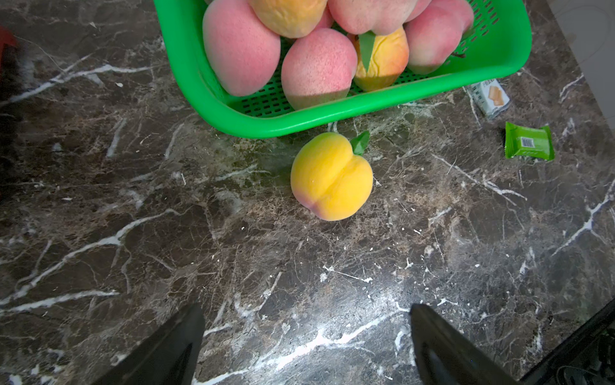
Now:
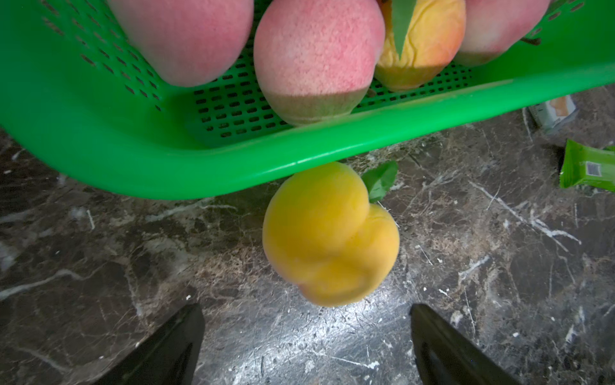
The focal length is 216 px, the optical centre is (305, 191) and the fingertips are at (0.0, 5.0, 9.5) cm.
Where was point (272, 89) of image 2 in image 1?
[293, 93]
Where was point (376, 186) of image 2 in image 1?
[358, 146]
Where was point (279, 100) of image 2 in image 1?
[297, 99]
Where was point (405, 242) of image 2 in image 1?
[386, 196]
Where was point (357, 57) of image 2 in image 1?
[341, 72]
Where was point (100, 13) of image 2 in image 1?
[204, 60]
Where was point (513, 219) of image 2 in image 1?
[469, 181]
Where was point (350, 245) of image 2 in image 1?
[342, 173]
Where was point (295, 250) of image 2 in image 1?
[310, 177]
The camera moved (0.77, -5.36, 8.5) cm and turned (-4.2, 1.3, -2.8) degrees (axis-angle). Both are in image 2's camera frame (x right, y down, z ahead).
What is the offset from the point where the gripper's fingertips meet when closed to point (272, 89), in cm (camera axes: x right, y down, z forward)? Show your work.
Match in image 1: (293, 93)
Lens distortion: small
With the camera's turn undone = (293, 93) rotated by (4.2, -1.3, 2.8) degrees = (293, 72)
Disparity in x = 293 - 272 = 21 px
Pixels from centre = 293 - 305 = -12 px
Depth = (focal length * move right - pixels from centre * move ahead) / disparity = (216 * 0.77 - (-12) * 8.5) / 21 = (166.32 - (-102)) / 21 = 268.32 / 21 = 12.8 cm
Right of the camera ≈ -2.0 cm
Down from the camera ≈ -5.6 cm
From the fingertips = (right, down, depth) - fingertips = (-2.0, -5.6, 12.8) - (0.0, 5.0, 9.5) = (-2.0, -10.6, 3.3) cm
Is that point where the fingertips would close? no
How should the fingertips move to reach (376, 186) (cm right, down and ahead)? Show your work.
Match in image 1: (358, 146)
Lens distortion: small, but non-square pixels can throw off triangulation
Estimated depth ≈ 13.3 cm
Right of the camera = (x - centre x) * depth / focal length = (376 - 305) * 13.3 / 216 = 4.4 cm
Down from the camera = (y - centre y) * depth / focal length = (186 - 191) * 13.3 / 216 = -0.3 cm
From the fingertips = (right, down, depth) - fingertips = (4.4, -0.3, 13.3) - (0.0, 5.0, 9.5) = (4.4, -5.3, 3.8) cm
Is that point where the fingertips would close? no
